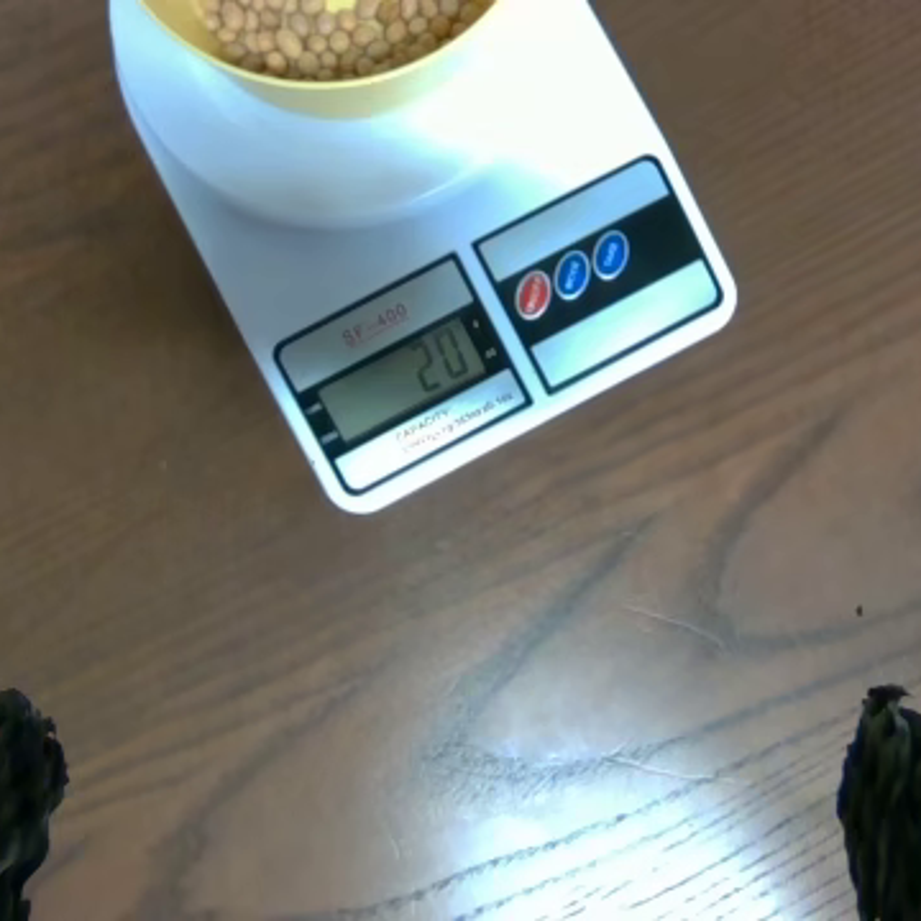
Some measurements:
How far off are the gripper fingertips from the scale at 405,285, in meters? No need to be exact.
0.19
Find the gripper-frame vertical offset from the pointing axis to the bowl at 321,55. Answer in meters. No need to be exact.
0.07 up
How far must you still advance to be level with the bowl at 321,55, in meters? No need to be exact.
0.20
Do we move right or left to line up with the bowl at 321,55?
left
